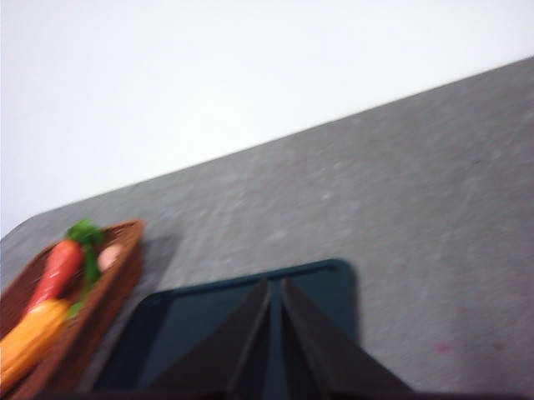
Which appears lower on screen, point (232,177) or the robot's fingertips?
The robot's fingertips
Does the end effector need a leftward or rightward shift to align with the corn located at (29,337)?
Left
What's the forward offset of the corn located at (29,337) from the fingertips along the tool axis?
Around 221 mm
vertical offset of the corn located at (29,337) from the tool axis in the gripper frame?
215 mm down
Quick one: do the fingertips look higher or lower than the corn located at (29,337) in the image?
Higher
